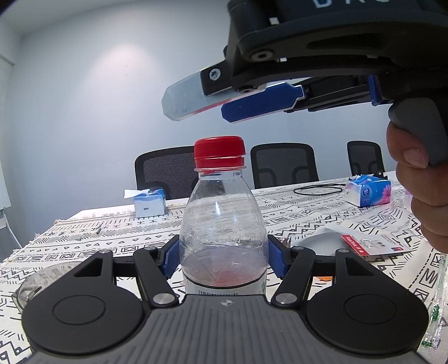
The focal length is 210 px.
How long is the red cap?
(A) 27.0 cm
(B) 6.0 cm
(C) 2.8 cm
(D) 12.8 cm
Answer:
(C) 2.8 cm
Width across the red cap, please. [cm]
Answer:
1.7 cm.
Depth check: which is nearer the camera, the blue tissue box @ (364, 191) or the red cap?
(A) the red cap
(B) the blue tissue box
Answer:
(A) the red cap
Which of the bottle and the black-and-white patterned cloth is the camera farther from?
(A) the bottle
(B) the black-and-white patterned cloth
Answer:
(B) the black-and-white patterned cloth
